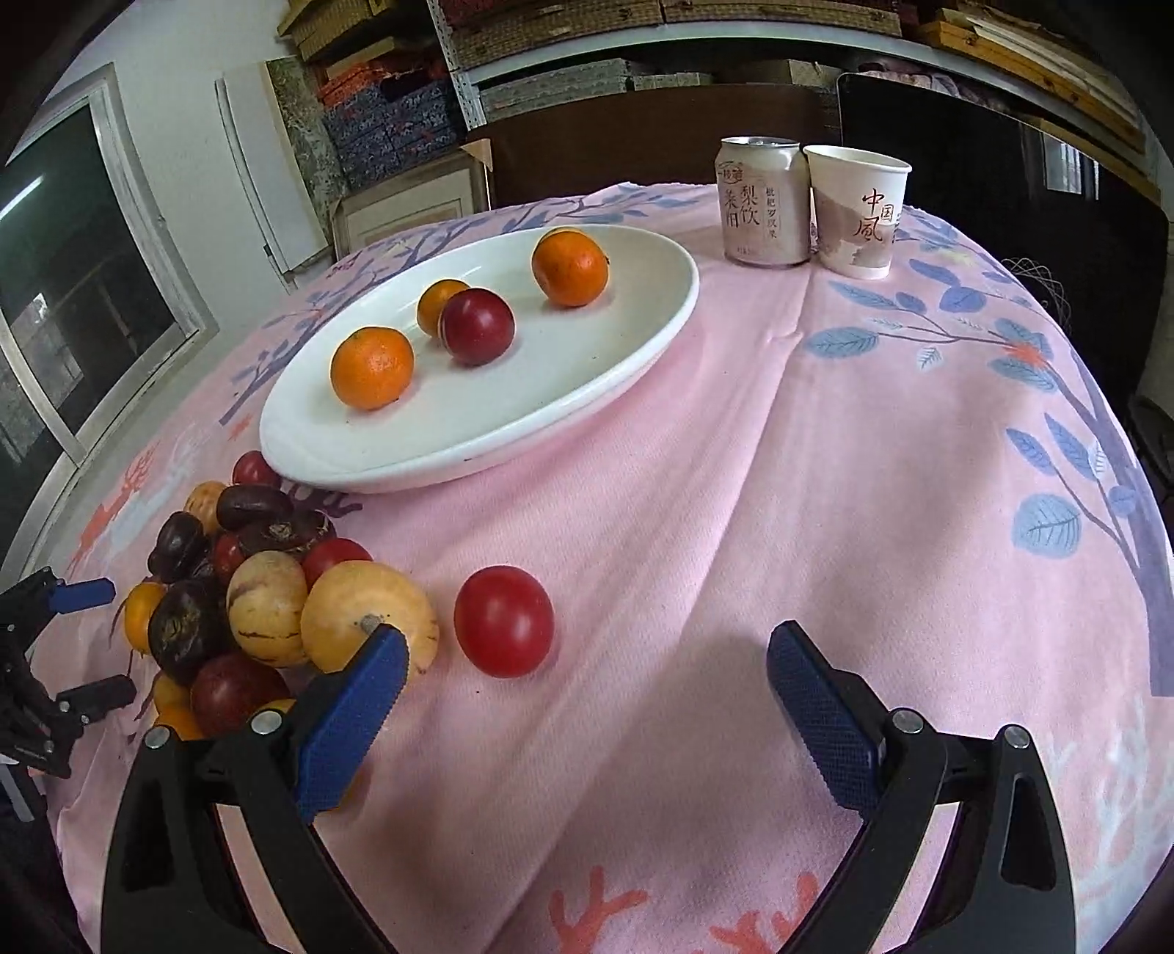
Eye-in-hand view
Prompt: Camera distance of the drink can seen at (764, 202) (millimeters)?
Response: 225 mm.

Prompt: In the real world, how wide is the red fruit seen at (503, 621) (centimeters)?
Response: 2.8 cm.

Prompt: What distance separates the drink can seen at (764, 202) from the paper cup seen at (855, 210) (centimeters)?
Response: 6.0 cm.

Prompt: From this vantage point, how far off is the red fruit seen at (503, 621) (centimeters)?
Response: 11.4 cm.

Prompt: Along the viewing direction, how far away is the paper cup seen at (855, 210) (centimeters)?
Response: 19.6 cm.

